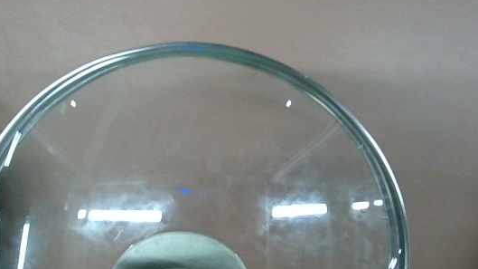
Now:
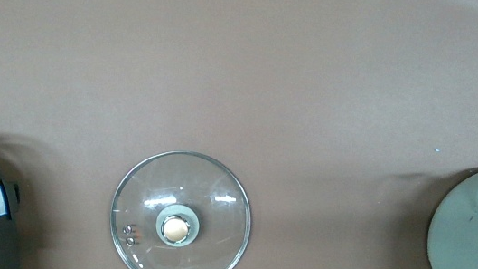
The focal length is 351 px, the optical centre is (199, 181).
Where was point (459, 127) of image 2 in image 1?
out of view
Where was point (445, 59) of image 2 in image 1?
out of view
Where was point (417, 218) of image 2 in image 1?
out of view
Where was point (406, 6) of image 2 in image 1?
out of view
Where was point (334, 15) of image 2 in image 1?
out of view
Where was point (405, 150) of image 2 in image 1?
out of view
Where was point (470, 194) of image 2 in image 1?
out of view
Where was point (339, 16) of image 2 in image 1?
out of view
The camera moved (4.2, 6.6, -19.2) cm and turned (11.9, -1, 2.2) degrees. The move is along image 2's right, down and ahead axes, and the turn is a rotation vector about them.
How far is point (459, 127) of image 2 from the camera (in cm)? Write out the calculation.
Same point in image 1: out of view, so can't triangulate
Depth ≈ 57.3 cm
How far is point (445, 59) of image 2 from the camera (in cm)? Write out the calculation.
Same point in image 1: out of view, so can't triangulate
Depth ≈ 56.5 cm
